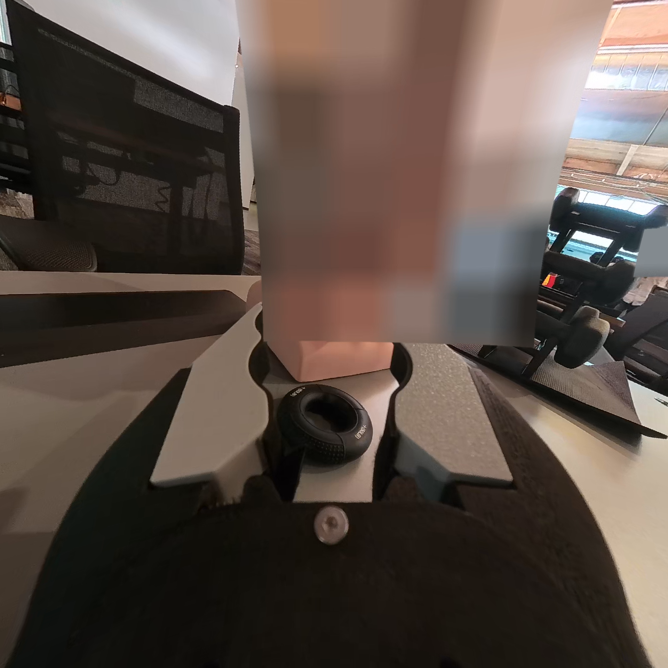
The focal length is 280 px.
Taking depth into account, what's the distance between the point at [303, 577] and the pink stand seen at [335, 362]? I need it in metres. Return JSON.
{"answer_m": 0.238}
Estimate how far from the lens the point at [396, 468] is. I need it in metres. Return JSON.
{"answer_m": 0.079}
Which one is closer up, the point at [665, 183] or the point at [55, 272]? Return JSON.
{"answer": "point at [55, 272]"}
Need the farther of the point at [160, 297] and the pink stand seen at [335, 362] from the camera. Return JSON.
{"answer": "point at [160, 297]"}
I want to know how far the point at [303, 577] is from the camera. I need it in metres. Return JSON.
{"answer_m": 0.044}
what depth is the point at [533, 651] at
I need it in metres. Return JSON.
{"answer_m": 0.038}
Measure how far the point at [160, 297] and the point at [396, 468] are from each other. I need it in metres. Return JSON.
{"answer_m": 0.361}
